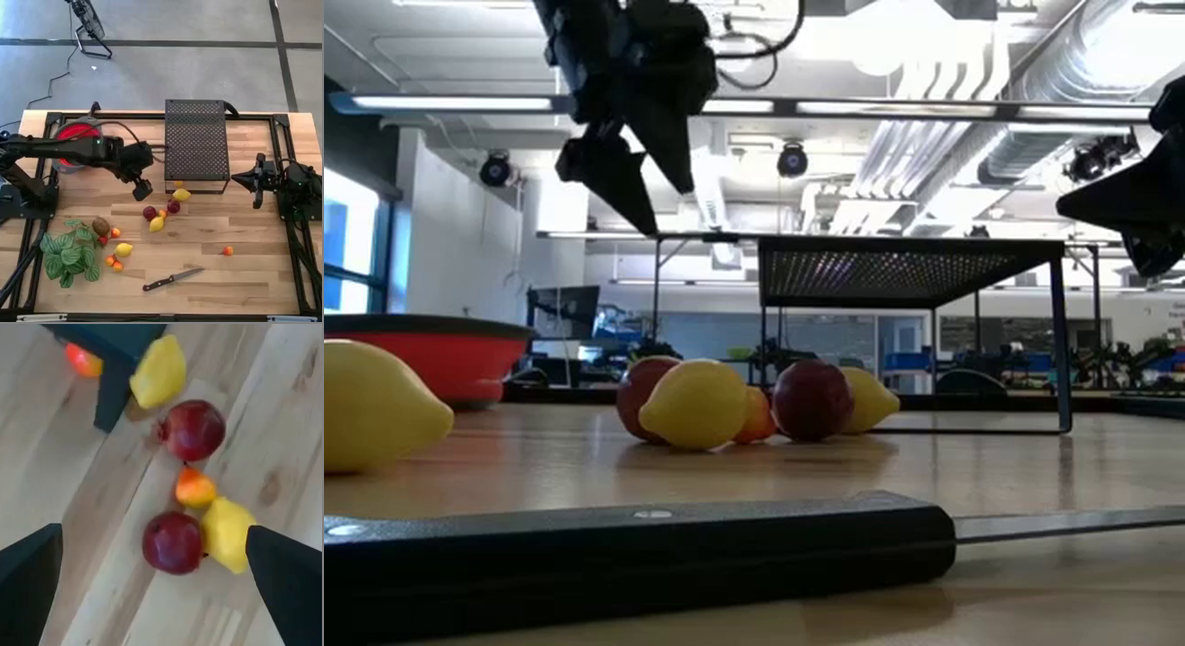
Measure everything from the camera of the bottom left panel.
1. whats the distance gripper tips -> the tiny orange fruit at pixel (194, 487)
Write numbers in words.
Fourteen centimetres
